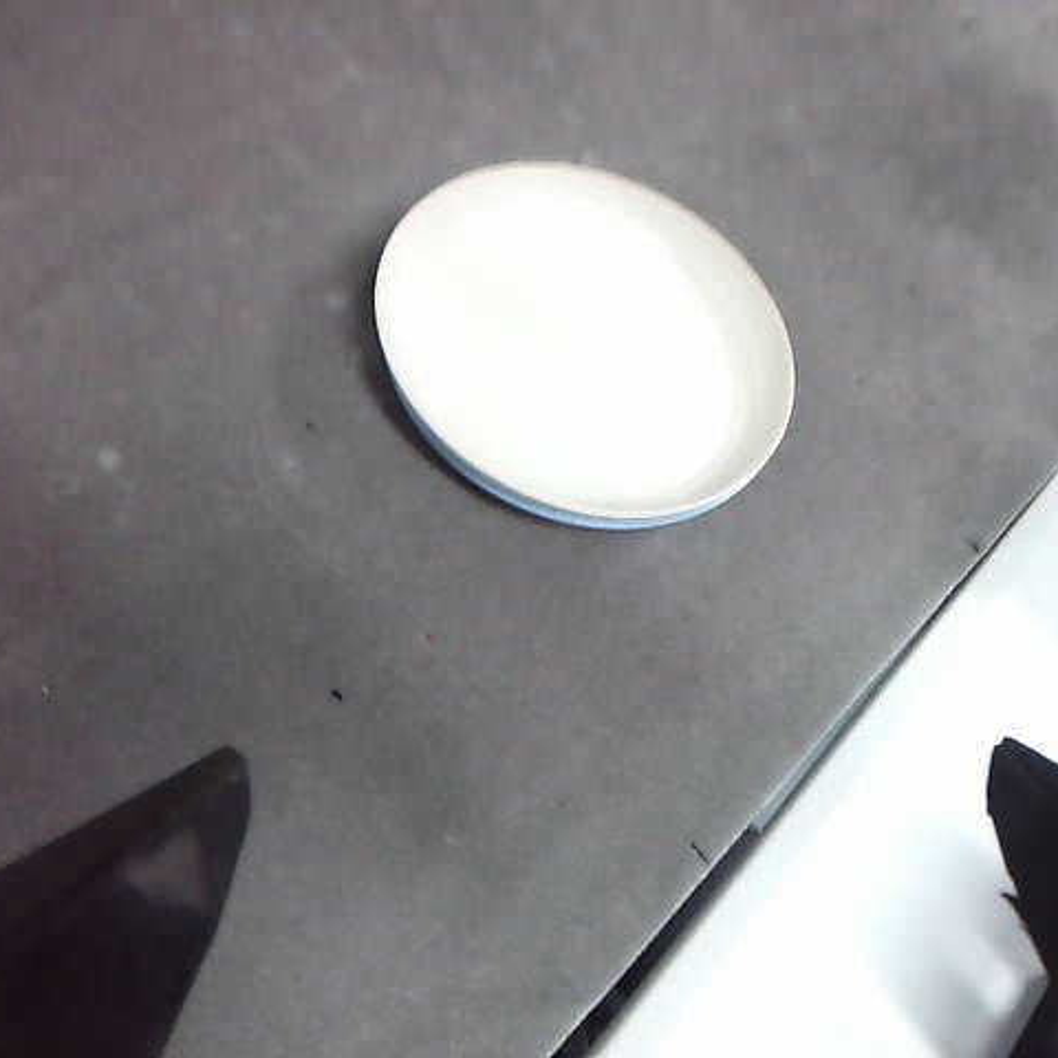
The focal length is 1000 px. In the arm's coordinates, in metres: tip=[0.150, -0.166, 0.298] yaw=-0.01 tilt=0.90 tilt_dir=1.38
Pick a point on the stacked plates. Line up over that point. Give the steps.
Stacked plates: at (587, 344)
Going straight down, the gripper lands at: (454, 998)
Error right in the picture ≈ 0.040 m
Error up in the picture ≈ 0.296 m
Picture right, in the arm's axes = (cos(yaw), sin(yaw)) = (cos(-0.01), sin(-0.01)) = (1.000, -0.010)
Picture up, in the arm's axes = (-sin(yaw), cos(yaw)) = (0.010, 1.000)
Move = error right · picture right + error up · picture up = 0.040 · (1.000, -0.010) + 0.296 · (0.010, 1.000) = (0.043, 0.296) m
Target = tip + move = (0.150, -0.166) + (0.043, 0.296) = (0.193, 0.130) m
Length of the move = √(0.043² + 0.296²) = 0.299 m
Lined up to begin with (within 0.02 m)? 0.299 ≥ 0.02, so no
